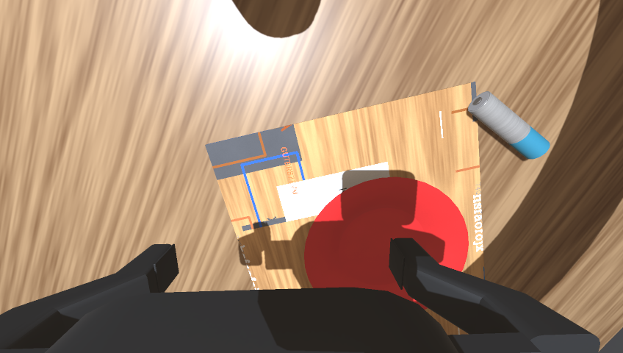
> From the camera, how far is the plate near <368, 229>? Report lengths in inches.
9.3 inches
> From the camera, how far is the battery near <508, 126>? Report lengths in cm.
19.9 centimetres
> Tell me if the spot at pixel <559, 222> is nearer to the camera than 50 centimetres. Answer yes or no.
yes
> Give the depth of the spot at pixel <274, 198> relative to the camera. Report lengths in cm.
23.1 centimetres
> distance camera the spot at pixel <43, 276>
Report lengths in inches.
9.9 inches
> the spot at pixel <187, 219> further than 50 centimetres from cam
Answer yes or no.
no
